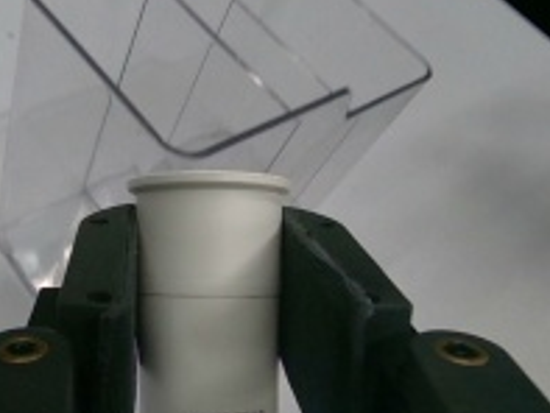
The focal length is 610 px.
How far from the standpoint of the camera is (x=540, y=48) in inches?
19.61

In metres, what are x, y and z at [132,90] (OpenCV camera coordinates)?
(-0.045, -0.036, 0.188)

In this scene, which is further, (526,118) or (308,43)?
(526,118)

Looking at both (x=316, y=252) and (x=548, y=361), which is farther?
(x=548, y=361)

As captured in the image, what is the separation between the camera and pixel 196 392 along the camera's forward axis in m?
0.090

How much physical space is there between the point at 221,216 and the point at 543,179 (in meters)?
0.333

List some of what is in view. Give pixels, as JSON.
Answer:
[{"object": "clear box", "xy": [202, 99]}]

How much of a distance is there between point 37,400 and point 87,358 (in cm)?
1.4

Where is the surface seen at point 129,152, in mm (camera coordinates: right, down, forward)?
(-31, -12, 127)

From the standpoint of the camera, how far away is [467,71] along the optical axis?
1.396 feet

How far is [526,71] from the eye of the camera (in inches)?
18.31

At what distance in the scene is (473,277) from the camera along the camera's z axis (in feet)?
0.997

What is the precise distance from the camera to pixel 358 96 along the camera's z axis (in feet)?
0.756

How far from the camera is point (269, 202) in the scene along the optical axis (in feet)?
0.321

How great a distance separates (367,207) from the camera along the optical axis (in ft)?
0.987

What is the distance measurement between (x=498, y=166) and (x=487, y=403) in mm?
324

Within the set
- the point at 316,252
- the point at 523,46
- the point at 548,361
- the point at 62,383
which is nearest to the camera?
the point at 62,383

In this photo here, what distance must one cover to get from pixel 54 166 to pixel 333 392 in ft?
0.340
